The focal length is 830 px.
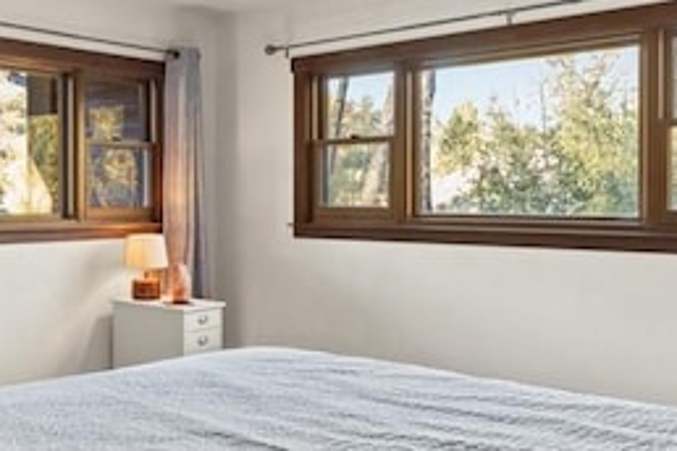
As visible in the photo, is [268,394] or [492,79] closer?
[268,394]

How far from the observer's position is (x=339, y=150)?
482 cm

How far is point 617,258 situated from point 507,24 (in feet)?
3.89

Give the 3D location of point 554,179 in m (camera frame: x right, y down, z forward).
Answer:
(0.98, -0.22, 4.19)

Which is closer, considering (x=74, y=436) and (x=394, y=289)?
(x=74, y=436)

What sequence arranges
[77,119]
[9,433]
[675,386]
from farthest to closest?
[77,119] → [675,386] → [9,433]

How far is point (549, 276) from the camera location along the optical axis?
407cm

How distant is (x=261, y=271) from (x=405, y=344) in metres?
1.03

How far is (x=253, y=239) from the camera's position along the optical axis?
5045 mm

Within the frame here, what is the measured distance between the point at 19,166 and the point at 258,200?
1448 millimetres

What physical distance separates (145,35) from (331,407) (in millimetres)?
3138

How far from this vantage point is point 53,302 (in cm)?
428

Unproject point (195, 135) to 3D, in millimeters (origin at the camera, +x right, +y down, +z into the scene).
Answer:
(-852, -533, 4823)

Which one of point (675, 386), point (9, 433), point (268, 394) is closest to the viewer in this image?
point (9, 433)

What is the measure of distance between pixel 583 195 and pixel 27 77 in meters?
2.86

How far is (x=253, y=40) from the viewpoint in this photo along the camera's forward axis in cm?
503

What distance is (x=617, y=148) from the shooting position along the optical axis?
4.04m

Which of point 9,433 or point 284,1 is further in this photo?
point 284,1

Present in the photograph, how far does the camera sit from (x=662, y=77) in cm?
385

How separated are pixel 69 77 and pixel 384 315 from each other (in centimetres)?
215

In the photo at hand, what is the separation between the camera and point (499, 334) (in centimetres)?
418

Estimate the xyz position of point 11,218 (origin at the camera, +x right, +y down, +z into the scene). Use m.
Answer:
(-1.72, -0.03, 4.15)

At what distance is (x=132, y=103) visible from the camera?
4.82m
